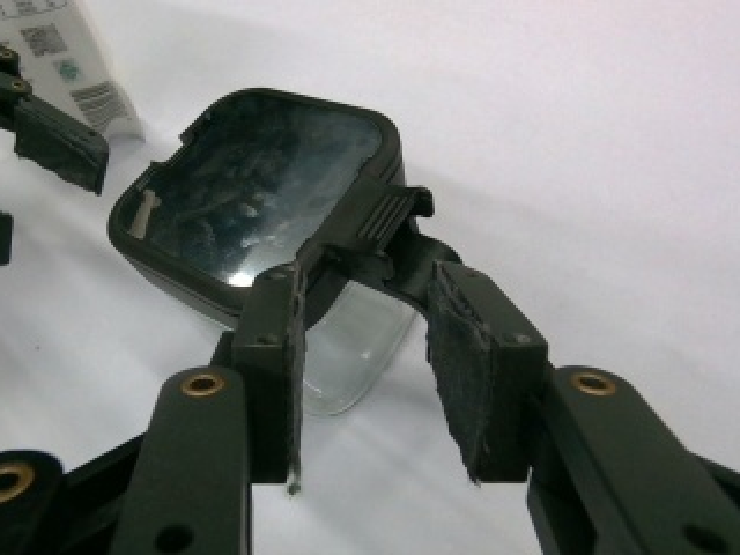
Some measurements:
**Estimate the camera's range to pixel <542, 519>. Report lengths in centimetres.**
About 7.2 centimetres.

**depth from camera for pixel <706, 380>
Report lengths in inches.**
About 6.9 inches.

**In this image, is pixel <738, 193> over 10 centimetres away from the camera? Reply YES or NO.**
YES.

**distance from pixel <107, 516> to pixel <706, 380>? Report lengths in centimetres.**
About 18.5 centimetres.

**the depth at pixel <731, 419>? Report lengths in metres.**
About 0.169 metres.

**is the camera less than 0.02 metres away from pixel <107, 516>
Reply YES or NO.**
NO.

